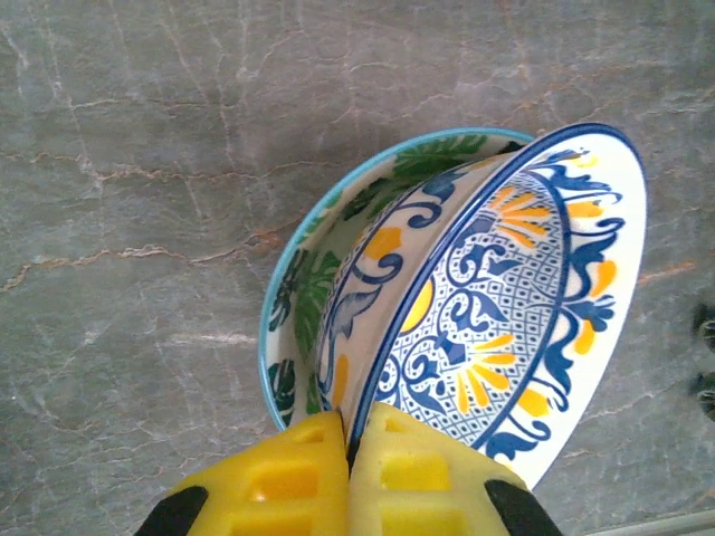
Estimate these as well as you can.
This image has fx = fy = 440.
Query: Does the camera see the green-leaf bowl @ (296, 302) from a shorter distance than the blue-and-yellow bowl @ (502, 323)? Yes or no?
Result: Yes.
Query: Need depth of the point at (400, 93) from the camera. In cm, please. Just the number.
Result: 16.2
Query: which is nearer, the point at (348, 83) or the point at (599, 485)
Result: point at (348, 83)
